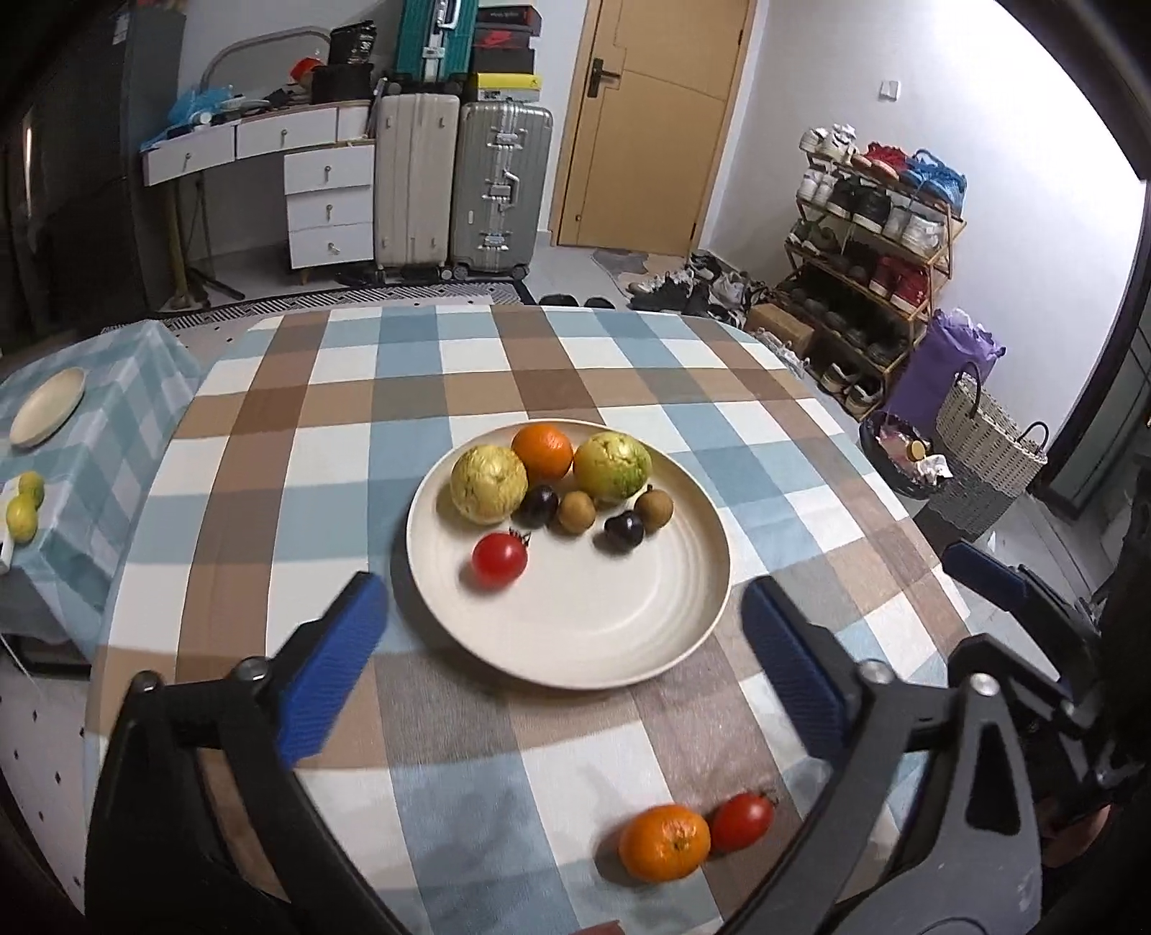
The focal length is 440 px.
The side of the image the cream plate at (576, 648) must move toward to reach the shoe rack at (871, 245) is the right.
If the robot picked up the shoe rack at (871, 245), it would carry it to the red tomato at (501, 559) by moving it to the left in the frame.
Distance to the camera of the shoe rack at (871, 245), compared with the cream plate at (576, 648): farther.
the depth move for the shoe rack at (871, 245) to reach the red tomato at (501, 559), relative to the camera, is closer
Considering only the image's vertical axis, the way the shoe rack at (871, 245) lies from the cream plate at (576, 648) is up.
Along the image's vertical axis, the red tomato at (501, 559) is displaced from the shoe rack at (871, 245) in this direction: down.
